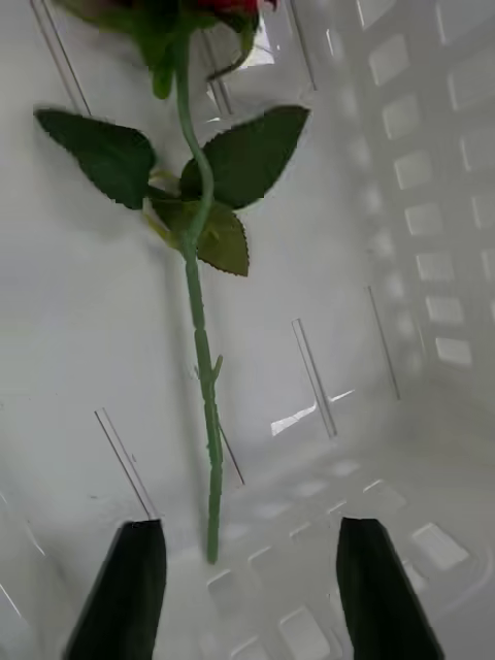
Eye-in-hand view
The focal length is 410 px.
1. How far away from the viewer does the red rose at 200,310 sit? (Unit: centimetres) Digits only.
19.6
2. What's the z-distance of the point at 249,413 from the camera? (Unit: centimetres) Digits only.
21.7
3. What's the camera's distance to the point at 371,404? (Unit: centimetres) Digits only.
24.1
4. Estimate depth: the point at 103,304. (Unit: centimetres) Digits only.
18.6
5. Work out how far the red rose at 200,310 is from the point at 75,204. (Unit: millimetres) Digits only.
72
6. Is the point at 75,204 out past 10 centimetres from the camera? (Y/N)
Y
